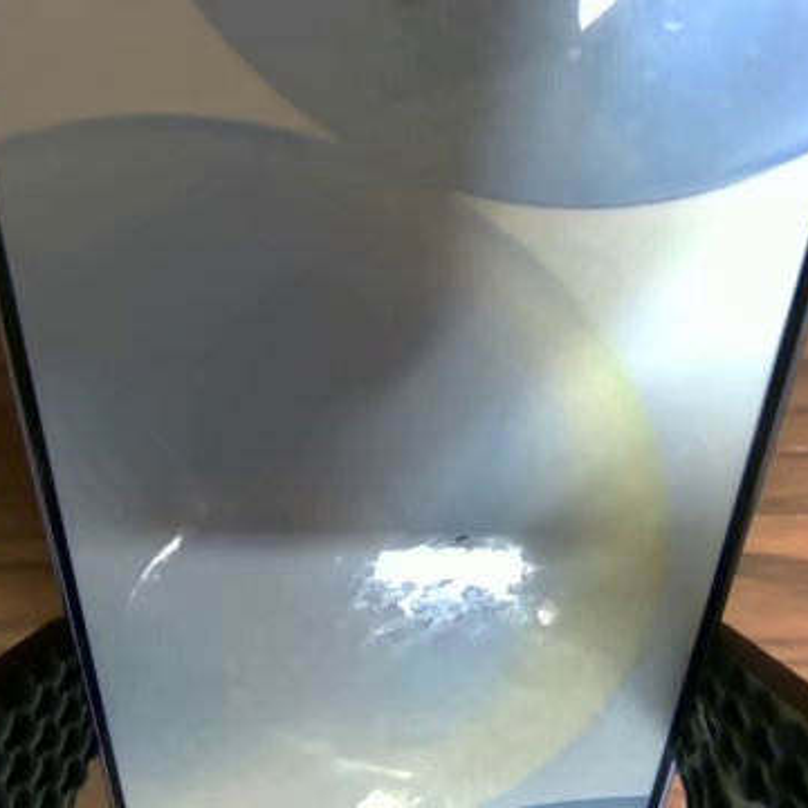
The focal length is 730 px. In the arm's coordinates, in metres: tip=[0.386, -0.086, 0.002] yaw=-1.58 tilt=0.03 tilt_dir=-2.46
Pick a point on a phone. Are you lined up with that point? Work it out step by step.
Phone: pixel (407, 239)
Going straight down, the gripper lands at: (359, 663)
Error right in the picture ≈ 0.004 m
Error up in the picture ≈ 0.057 m
Picture right, in the arm's axes = (cos(yaw), sin(yaw)) = (cos(-1.58), sin(-1.58)) = (-0.009, -1.000)
Picture up, in the arm's axes = (-sin(yaw), cos(yaw)) = (1.000, -0.009)
Move = error right · picture right + error up · picture up = 0.004 · (-0.009, -1.000) + 0.057 · (1.000, -0.009) = (0.057, -0.005) m
New position = tip + move = (0.386, -0.086) + (0.057, -0.005) = (0.443, -0.091) m
Length of the move = √(0.057² + (-0.005)²) = 0.057 m
Lined up (within 0.02 m)? 0.057 ≥ 0.02, so no
